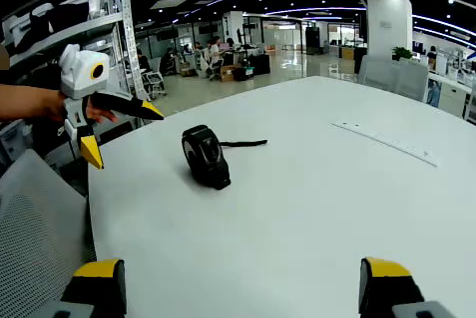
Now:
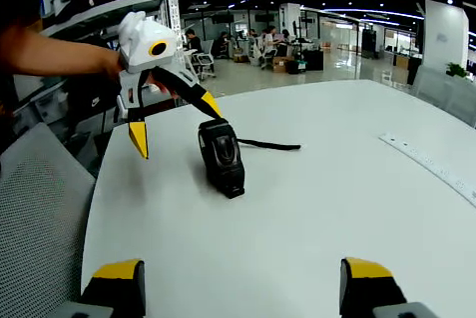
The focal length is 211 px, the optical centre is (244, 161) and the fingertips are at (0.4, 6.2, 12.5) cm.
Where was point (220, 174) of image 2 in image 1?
[207, 170]
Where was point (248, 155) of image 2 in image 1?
[226, 153]
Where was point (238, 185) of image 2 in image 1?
[225, 177]
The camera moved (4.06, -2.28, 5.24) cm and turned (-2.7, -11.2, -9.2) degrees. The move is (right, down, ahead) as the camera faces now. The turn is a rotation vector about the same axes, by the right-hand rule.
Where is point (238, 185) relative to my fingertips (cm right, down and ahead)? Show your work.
Same point in image 1: (225, 177)
Lens distortion: small
Corrected for the turn = (225, 177) rotated by (2.7, 11.2, 9.2) degrees = (265, 167)
Shift in x = 265 - 238 = 27 px
Pixels from centre = 265 - 244 = 21 px
Depth = (focal length * move right - pixels from centre * move ahead) / shift = (211 * 4.06 - 21 * 5.24) / 27 = (856.66 - 110.04) / 27 = 746.62 / 27 = 27.7 cm
Right of the camera = (x - centre x) * depth / focal length = (238 - 244) * 27.7 / 211 = -0.8 cm
Down from the camera = (y - centre y) * depth / focal length = (185 - 161) * 27.7 / 211 = 3.2 cm
Offset = (right, down, depth) - fingertips = (-0.8, 3.2, 27.7) - (0.4, 6.2, 12.5) = (-1.2, -3.0, 15.2) cm
Would the fingertips close on that exact spot? no
